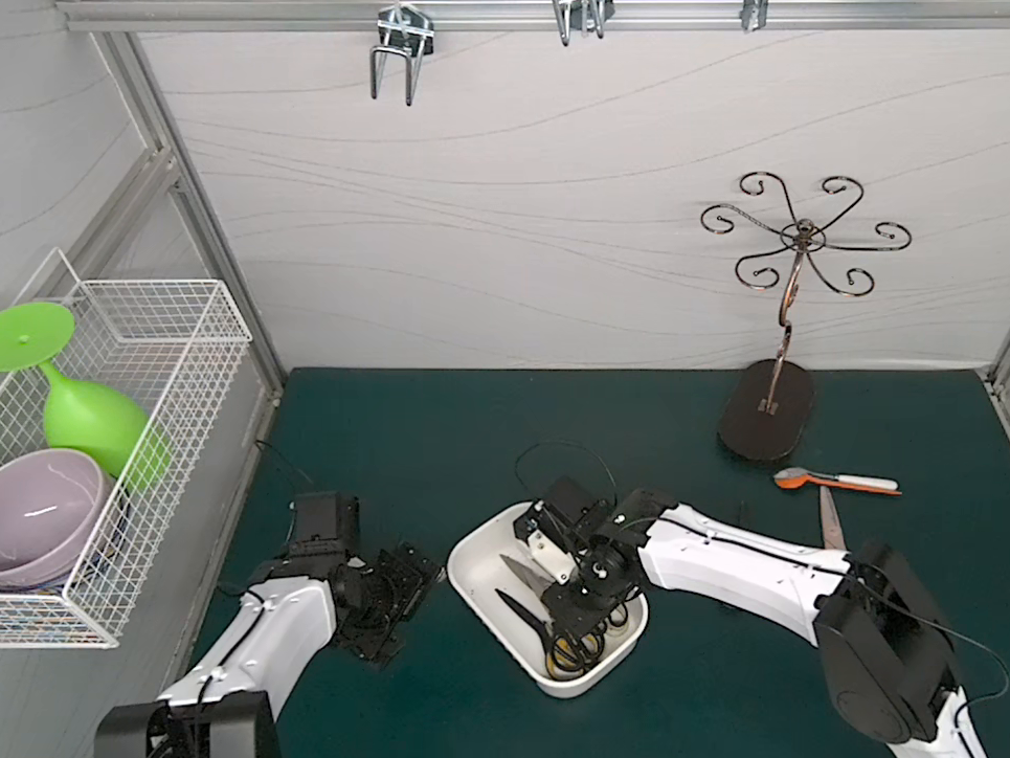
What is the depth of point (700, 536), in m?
0.646
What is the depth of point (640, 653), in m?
0.931
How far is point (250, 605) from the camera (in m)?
0.596
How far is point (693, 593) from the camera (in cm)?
66.7
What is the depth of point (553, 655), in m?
0.913
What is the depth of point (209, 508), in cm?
108.6
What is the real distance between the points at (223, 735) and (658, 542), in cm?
35.5
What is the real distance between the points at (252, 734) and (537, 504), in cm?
35.5
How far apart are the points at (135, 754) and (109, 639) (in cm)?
19.8
